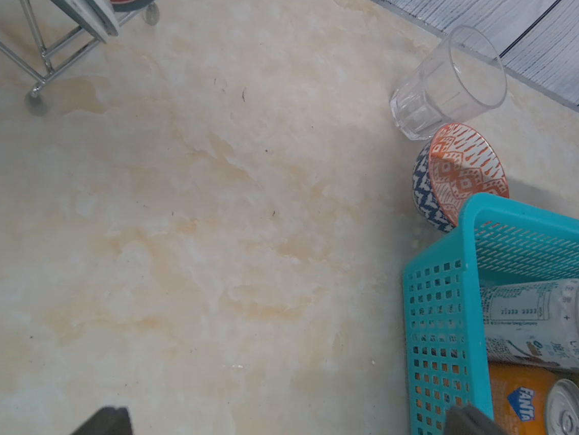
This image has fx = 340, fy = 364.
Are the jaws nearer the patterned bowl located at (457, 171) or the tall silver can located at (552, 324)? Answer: The tall silver can.
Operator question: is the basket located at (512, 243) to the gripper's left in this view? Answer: No.
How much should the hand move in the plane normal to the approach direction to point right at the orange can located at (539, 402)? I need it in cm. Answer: Right: 19.8 cm, down: 14.4 cm.
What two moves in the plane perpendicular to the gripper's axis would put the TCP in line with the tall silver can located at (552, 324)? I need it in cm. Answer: Right: 21.4 cm, down: 9.9 cm.
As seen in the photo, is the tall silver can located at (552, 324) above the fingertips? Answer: Yes.
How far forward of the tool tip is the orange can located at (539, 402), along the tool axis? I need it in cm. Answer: 11.0 cm.
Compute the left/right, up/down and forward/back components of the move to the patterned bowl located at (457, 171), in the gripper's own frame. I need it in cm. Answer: Right: 19.8 cm, down: 3.7 cm, forward: 29.4 cm.
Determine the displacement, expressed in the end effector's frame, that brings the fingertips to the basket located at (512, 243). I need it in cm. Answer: Right: 22.8 cm, down: 8.1 cm, forward: 22.3 cm.
